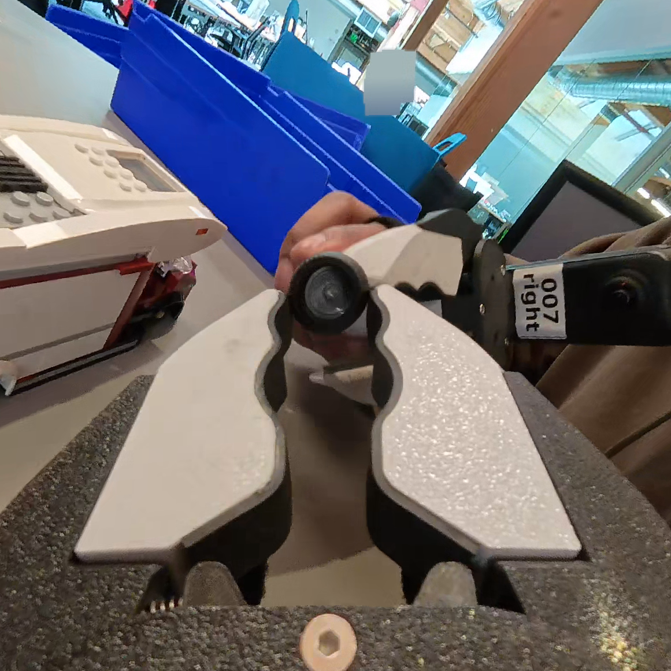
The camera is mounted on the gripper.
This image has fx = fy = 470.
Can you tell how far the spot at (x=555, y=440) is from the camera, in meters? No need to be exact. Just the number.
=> 0.08
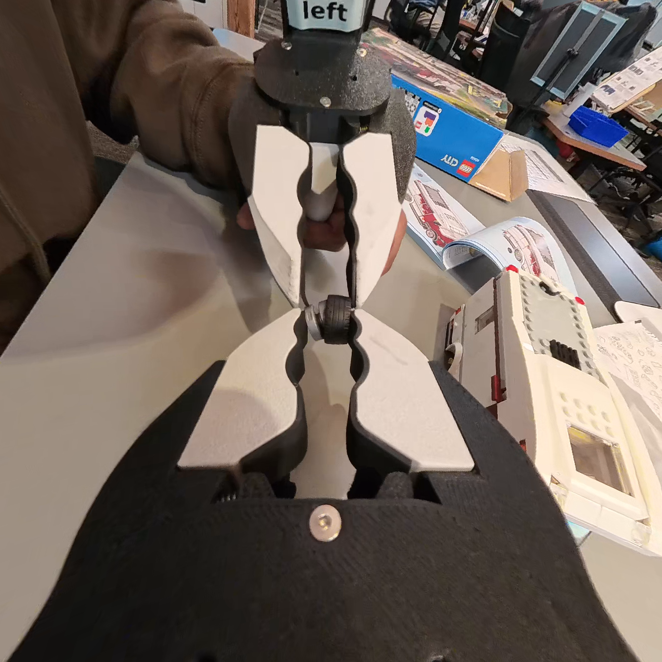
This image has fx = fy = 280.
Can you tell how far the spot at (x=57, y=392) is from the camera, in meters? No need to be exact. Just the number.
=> 0.15
